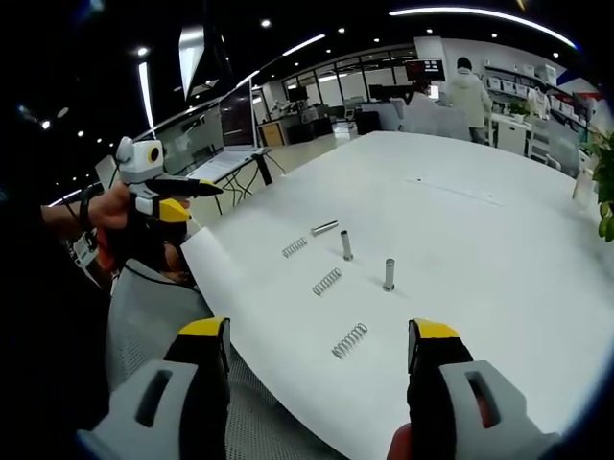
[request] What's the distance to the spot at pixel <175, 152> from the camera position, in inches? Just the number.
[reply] 176.8
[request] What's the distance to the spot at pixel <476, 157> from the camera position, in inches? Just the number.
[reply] 22.6
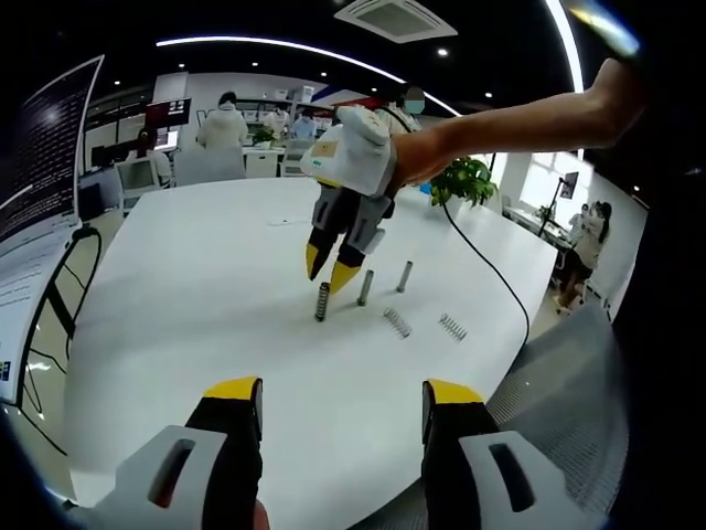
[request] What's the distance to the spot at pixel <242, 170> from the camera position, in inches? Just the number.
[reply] 47.4
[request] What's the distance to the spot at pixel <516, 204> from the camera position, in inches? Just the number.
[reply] 165.3
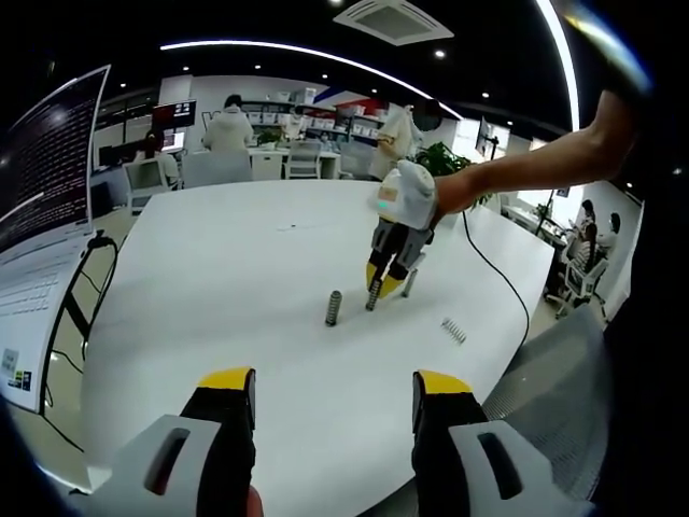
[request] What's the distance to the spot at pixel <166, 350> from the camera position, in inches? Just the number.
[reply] 8.9
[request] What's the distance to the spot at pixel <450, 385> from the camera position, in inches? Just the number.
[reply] 3.3
